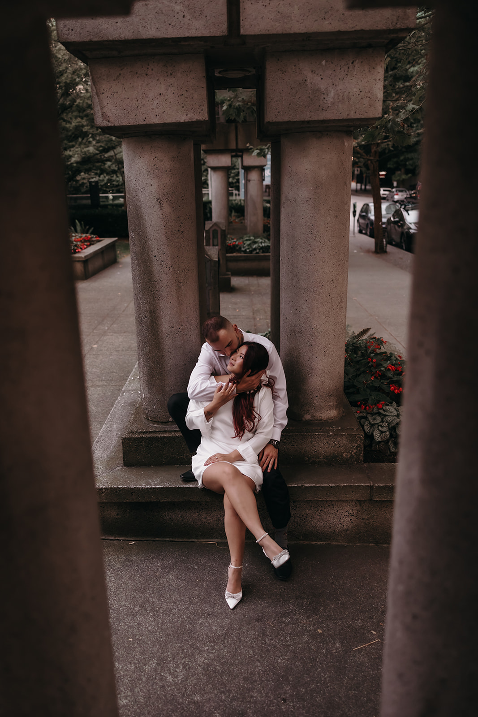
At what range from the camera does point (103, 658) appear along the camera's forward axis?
151 centimetres

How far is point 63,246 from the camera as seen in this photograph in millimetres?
1318

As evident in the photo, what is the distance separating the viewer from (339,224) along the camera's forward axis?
398cm

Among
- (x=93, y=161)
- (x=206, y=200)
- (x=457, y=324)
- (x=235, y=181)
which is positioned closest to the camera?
(x=457, y=324)

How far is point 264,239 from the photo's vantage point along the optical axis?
15062 millimetres

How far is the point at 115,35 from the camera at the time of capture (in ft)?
10.9

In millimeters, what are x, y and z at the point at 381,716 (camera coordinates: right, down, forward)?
(390, 978, 1529)

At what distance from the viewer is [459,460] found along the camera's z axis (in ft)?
4.11

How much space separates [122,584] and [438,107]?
344 cm

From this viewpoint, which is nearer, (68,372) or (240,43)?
(68,372)

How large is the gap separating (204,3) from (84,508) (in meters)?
3.12

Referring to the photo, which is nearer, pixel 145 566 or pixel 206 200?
pixel 145 566

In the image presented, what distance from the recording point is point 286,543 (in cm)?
387

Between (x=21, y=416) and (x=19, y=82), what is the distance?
0.73m

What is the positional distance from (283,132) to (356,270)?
11020mm

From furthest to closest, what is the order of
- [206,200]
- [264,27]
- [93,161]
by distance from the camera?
[206,200], [93,161], [264,27]

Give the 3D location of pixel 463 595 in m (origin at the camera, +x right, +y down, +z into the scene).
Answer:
(0.53, 0.56, 1.33)

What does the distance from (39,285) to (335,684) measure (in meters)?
2.68

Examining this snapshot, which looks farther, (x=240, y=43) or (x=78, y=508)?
(x=240, y=43)

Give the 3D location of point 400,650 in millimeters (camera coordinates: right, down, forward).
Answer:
(409, 738, 1415)

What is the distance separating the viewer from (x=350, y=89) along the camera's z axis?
143 inches

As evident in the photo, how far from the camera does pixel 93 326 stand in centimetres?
942

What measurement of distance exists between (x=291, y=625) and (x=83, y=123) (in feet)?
65.7
